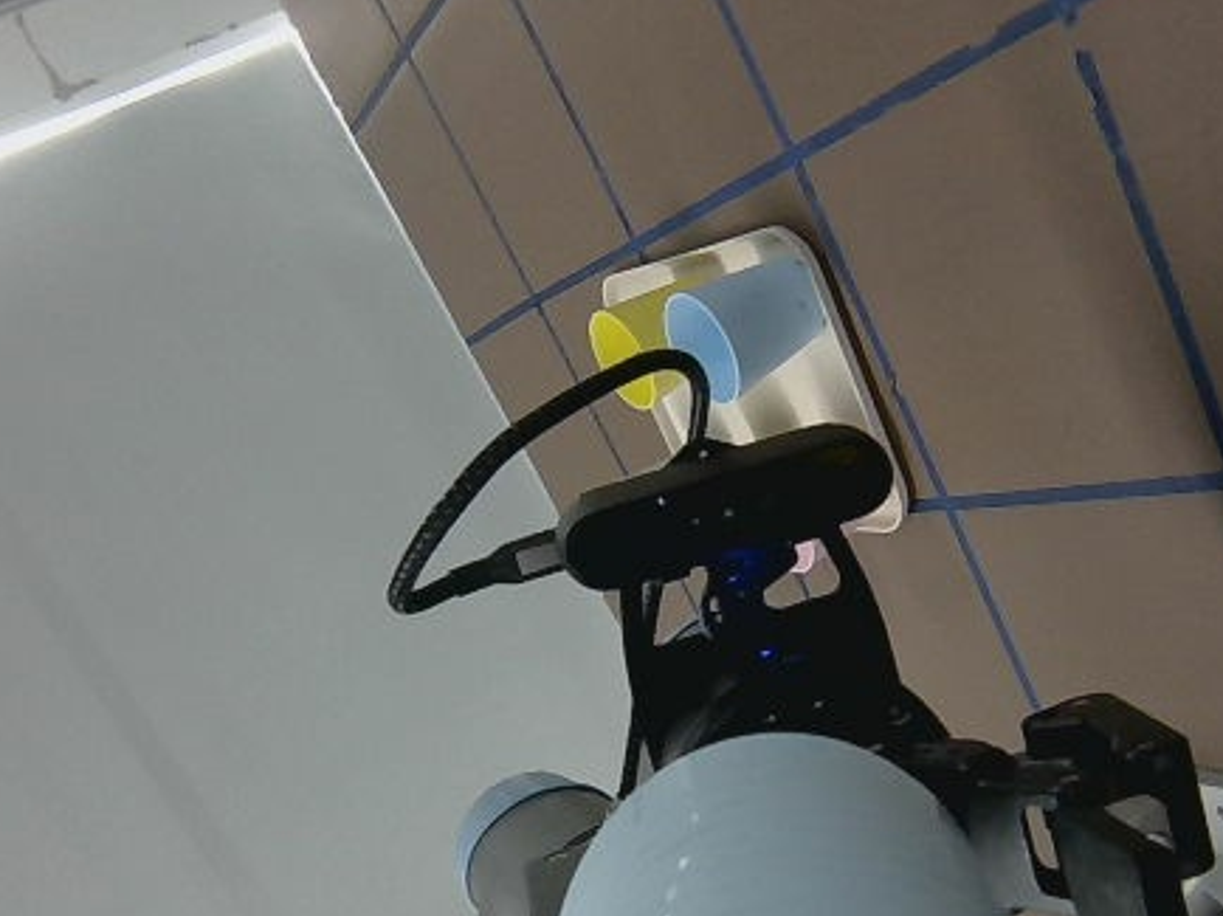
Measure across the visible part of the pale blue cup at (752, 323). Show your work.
Real span: about 6.7 cm
Edge pixels: (718, 279), (783, 364)
Span in the image = sqrt((783 - 718)^2 + (364 - 279)^2) = 107 px
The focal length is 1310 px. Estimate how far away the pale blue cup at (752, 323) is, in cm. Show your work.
Distance from the camera = focal length * real span / span in the image = 1310 * 6.7 / 107 = 82.0 cm
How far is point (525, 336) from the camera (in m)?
1.291
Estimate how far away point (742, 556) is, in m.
0.336
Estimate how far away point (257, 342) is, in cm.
196.2
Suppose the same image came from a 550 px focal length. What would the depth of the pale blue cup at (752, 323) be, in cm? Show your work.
Distance from the camera = focal length * real span / span in the image = 550 * 6.7 / 107 = 34.4 cm
